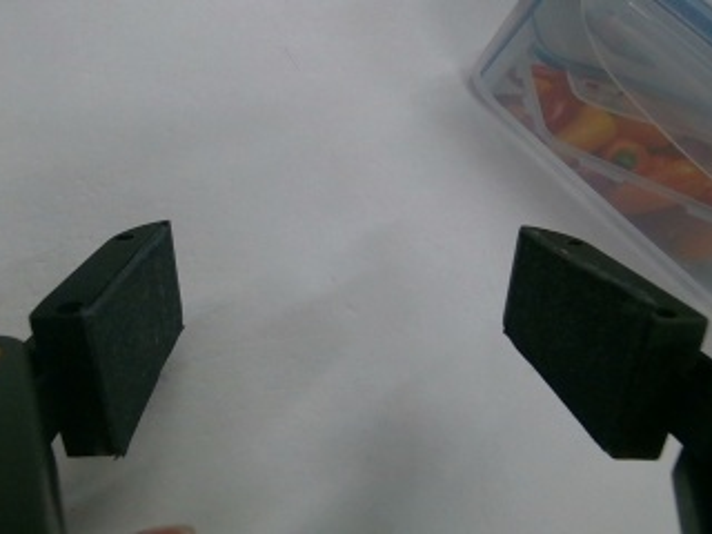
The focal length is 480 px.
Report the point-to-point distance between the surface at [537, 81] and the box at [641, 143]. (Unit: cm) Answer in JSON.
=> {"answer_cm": 4.4}
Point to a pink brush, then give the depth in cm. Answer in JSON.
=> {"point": null, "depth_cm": null}
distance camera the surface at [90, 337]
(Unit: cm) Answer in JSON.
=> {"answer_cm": 6.4}
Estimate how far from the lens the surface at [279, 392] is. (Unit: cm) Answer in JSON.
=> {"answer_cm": 11.7}
